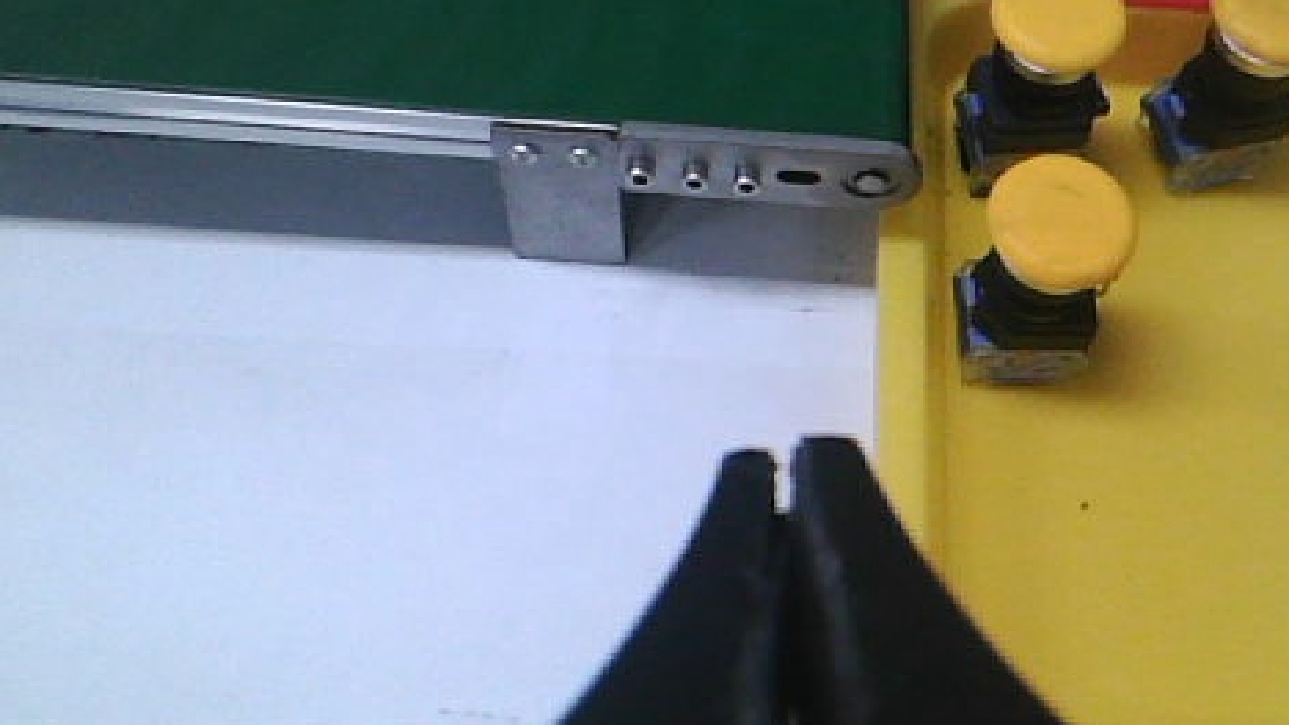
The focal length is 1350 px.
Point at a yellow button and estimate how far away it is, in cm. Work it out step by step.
Position in the image: (1056, 210)
Endpoints: (990, 224), (1136, 224)
Span in pixels = 1136 - 990 = 146 px
True span ≈ 3.6 cm
Depth = focal length * true span / span in pixels = 1350 * 3.6 / 146 = 33.3 cm
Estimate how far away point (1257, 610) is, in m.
0.362
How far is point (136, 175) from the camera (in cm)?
41.8
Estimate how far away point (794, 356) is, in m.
0.398
